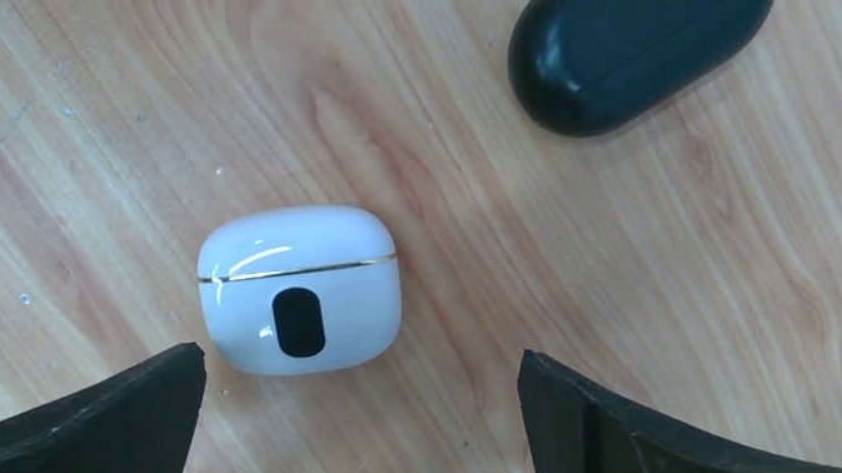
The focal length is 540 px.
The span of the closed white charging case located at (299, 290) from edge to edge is 0.051 m.
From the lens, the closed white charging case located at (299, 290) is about 0.135 m away.
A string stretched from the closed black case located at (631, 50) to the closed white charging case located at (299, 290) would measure 0.098 m.
